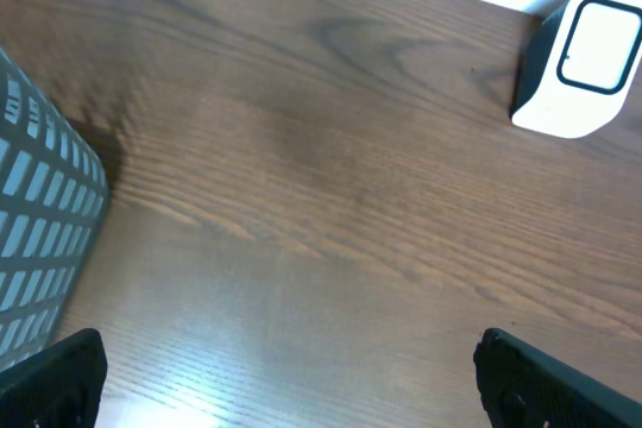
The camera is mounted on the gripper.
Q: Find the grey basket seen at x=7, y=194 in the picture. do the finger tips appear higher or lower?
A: Lower.
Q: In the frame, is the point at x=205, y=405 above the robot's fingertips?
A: No.
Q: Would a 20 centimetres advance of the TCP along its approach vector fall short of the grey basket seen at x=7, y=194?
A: no
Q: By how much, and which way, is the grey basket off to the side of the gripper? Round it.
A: 15 centimetres to the left.
